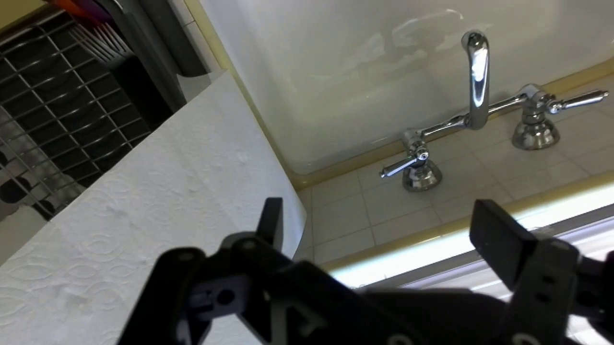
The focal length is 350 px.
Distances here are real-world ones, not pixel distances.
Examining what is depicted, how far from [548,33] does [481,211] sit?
2.352ft

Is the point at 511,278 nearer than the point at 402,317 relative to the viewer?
No

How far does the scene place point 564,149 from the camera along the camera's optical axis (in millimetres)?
570

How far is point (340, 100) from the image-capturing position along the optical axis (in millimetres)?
735

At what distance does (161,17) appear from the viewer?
1.938ft

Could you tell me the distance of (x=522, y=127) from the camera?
1.987 feet

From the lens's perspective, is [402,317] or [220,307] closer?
[402,317]

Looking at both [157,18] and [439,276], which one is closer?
[439,276]

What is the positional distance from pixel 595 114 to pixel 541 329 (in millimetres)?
701

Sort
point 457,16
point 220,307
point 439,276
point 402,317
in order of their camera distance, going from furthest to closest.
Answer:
point 457,16
point 439,276
point 220,307
point 402,317

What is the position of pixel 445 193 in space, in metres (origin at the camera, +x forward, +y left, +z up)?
(0.599, -0.231, -0.033)

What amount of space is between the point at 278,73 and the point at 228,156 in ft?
0.897

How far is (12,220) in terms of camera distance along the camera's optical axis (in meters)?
0.371

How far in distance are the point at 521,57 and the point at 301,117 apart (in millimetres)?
454

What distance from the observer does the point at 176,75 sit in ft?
2.084

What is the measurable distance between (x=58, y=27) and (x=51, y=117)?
0.173m

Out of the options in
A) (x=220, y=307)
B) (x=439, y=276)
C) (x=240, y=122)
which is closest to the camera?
(x=220, y=307)

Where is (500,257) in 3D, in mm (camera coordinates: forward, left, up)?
(135, -73, -32)

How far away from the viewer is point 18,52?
60.7 centimetres

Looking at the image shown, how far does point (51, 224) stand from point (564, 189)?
60.9 cm

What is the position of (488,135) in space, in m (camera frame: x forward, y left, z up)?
(0.671, -0.340, 0.073)

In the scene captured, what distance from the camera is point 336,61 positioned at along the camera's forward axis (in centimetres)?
69.6

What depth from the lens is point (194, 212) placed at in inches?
15.77
